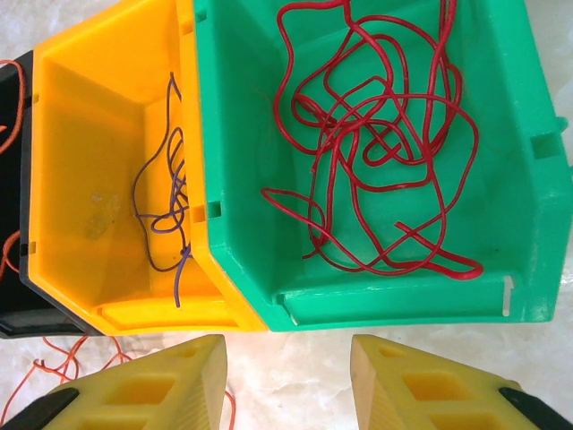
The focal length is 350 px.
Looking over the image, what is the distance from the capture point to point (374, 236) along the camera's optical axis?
0.18 meters

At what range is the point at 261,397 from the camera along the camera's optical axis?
0.696 ft

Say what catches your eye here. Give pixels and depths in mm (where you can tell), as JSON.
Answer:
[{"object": "green plastic bin", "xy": [501, 179], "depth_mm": 132}, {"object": "red wires", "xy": [376, 144]}, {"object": "dark purple wires", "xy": [171, 216]}]

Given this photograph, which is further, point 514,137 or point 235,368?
point 235,368

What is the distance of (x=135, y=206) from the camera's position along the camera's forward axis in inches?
9.89

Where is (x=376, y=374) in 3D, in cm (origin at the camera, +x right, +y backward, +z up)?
(1.8, -7.0, -3.1)

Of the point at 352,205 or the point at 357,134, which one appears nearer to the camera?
the point at 357,134

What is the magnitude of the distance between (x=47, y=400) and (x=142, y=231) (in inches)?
8.11

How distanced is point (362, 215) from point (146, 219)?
158mm

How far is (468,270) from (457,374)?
77mm

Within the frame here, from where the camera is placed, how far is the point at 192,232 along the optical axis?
0.15 meters

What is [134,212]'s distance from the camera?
0.25 m

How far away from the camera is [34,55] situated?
0.692ft

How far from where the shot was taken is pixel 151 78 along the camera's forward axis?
0.785 ft

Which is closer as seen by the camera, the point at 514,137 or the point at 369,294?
the point at 514,137

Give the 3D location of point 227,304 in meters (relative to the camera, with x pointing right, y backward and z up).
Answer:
(-0.028, -0.169, -0.041)

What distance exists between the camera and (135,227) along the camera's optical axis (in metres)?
0.25

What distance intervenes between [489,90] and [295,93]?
0.11 metres
